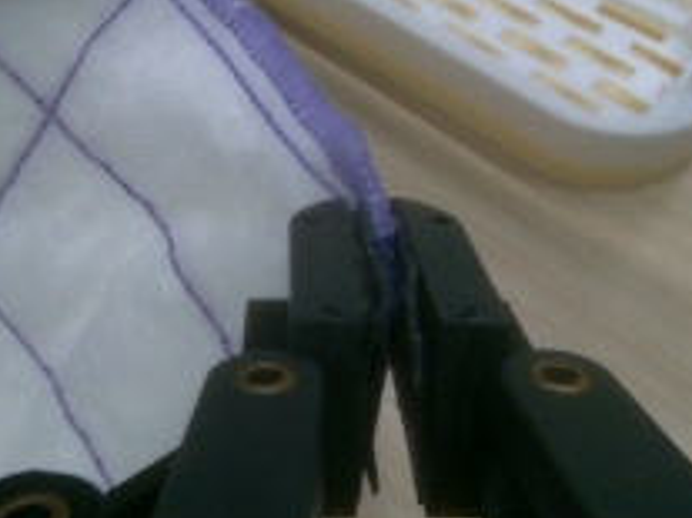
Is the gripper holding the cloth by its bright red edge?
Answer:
No, the edge it is holding is purple.
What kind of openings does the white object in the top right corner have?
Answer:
Rows of short slots
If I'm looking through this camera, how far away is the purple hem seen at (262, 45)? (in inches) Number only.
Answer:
4.6
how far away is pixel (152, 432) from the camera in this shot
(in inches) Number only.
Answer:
6.3
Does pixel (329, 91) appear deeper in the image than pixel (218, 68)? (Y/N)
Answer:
Y
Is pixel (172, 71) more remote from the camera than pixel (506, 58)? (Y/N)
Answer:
N
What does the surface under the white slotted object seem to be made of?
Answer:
Light wood or wood-look laminate
